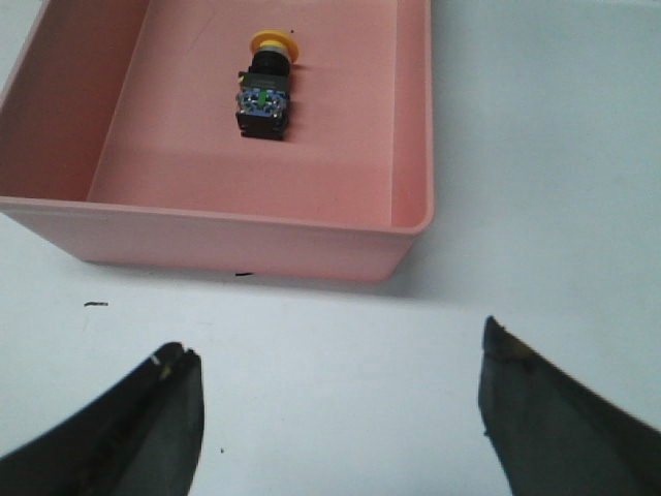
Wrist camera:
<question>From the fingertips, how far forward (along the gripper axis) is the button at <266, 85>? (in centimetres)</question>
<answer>30 cm</answer>
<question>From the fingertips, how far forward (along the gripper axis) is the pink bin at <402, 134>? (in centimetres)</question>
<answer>27 cm</answer>
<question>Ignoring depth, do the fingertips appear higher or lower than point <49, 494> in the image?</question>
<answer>higher</answer>
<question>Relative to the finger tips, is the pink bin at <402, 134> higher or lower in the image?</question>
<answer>higher</answer>
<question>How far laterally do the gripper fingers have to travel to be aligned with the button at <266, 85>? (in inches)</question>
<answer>left by 2 in</answer>
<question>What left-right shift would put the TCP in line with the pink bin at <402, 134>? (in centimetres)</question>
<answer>right by 5 cm</answer>
